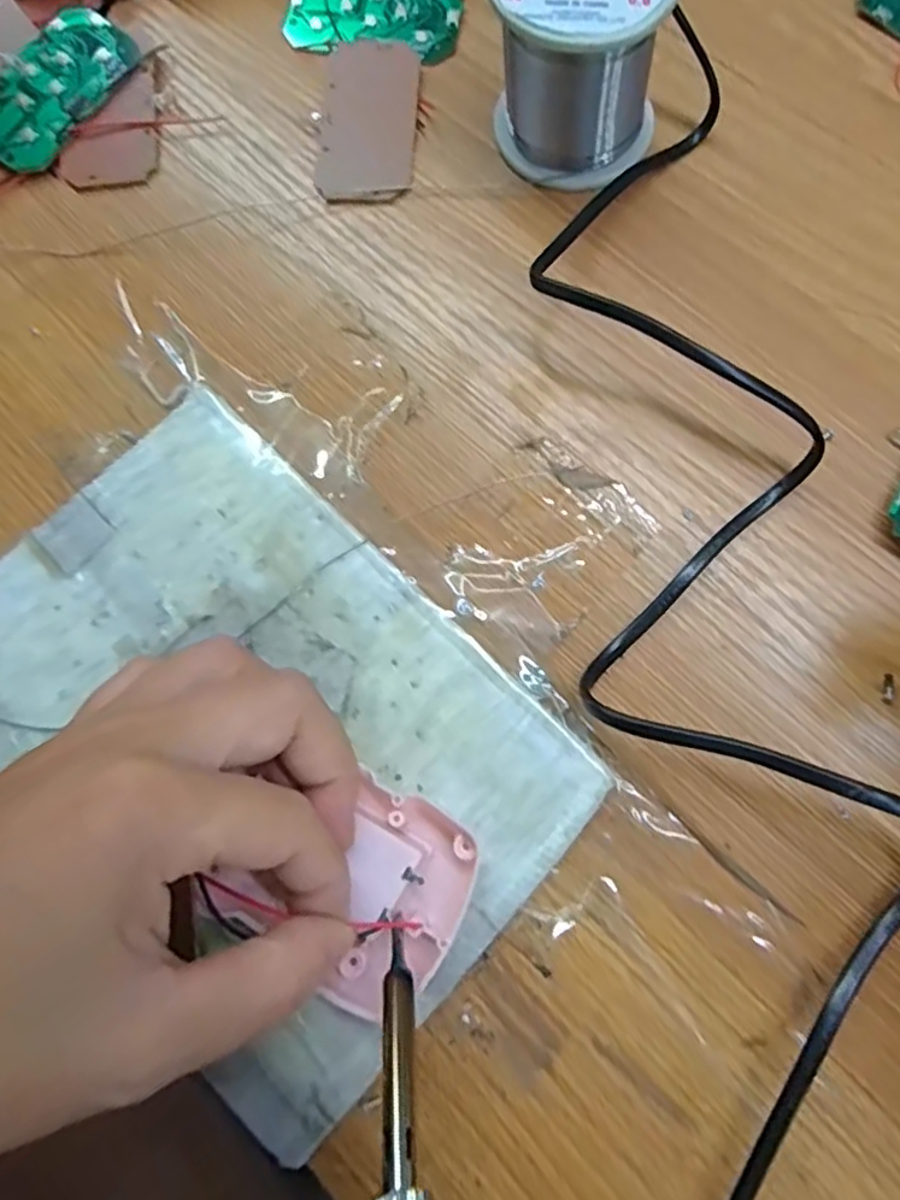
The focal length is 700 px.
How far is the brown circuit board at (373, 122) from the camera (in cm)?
28.4
